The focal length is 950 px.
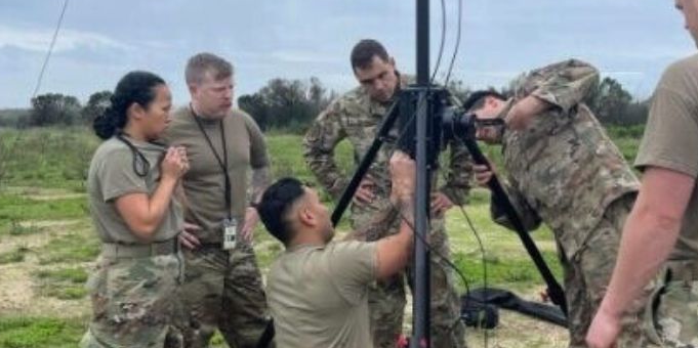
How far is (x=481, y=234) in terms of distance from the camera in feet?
40.8

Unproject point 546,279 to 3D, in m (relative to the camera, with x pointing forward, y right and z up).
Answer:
(4.03, 0.84, -0.45)

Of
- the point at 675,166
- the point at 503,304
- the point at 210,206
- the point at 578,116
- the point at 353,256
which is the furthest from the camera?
the point at 503,304

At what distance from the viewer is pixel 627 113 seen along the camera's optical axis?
1147 inches

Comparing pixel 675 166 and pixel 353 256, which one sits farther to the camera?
pixel 353 256

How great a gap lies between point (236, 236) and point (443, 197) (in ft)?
3.52

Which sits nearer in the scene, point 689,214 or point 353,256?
point 689,214

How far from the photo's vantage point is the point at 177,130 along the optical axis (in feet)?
15.5

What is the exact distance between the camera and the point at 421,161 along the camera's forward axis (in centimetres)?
337

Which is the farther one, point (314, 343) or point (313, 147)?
point (313, 147)

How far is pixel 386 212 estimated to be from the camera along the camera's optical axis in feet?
14.4

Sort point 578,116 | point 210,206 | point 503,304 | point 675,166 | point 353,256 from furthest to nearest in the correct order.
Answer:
point 503,304 → point 210,206 → point 578,116 → point 353,256 → point 675,166

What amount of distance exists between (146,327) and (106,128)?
2.84ft

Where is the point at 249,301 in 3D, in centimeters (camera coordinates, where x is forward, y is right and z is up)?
(496, -51, -66)

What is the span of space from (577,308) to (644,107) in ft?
88.2

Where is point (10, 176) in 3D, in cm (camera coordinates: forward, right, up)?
(2065, -720, -5)

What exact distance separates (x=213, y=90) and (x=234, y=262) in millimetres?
916

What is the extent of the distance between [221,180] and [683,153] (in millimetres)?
2788

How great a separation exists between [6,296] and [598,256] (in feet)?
21.2

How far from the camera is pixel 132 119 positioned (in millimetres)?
4106

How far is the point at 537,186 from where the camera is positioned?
13.1ft

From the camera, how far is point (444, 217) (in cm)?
489

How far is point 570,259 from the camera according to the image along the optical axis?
13.1 ft
